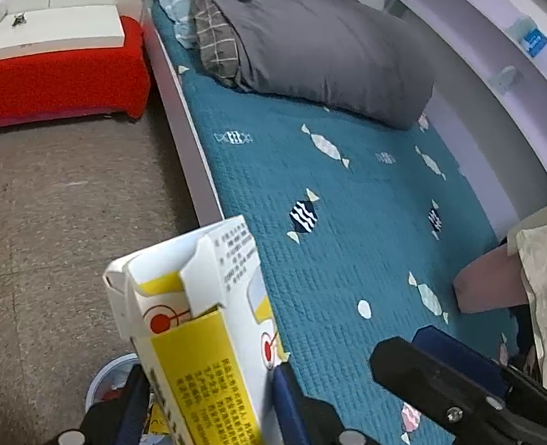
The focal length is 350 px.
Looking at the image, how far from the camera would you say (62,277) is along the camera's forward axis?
0.86 metres

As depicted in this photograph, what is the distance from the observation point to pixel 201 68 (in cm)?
93.5

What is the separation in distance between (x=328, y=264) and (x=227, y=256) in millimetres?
659

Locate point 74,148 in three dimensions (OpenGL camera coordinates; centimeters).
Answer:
(-70.6, 29.9, -110.6)

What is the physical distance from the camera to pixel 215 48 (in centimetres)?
83.5

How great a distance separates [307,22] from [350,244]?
2.070 feet

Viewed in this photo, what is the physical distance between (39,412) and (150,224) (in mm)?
673

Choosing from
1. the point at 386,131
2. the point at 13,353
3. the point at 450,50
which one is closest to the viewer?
the point at 13,353

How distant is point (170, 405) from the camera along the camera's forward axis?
0.267 ft

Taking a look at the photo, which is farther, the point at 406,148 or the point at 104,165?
the point at 406,148

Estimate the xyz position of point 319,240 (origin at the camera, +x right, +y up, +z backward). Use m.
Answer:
(0.102, -0.038, -0.772)

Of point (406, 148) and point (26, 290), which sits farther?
point (406, 148)

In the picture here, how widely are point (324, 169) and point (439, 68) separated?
1.09 meters

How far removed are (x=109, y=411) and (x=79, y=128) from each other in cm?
135.9

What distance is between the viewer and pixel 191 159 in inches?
33.70

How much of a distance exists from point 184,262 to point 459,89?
171.9 cm

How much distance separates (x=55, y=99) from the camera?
0.99 m

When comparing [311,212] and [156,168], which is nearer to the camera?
[311,212]

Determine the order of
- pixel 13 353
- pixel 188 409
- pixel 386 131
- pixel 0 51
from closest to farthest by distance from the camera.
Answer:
pixel 188 409 → pixel 13 353 → pixel 0 51 → pixel 386 131

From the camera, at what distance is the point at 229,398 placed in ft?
0.29

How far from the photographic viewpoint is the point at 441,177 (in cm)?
125.8

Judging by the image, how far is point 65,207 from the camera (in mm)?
978

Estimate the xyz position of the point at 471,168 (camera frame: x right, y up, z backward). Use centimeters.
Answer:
(90.3, 27.7, -138.5)
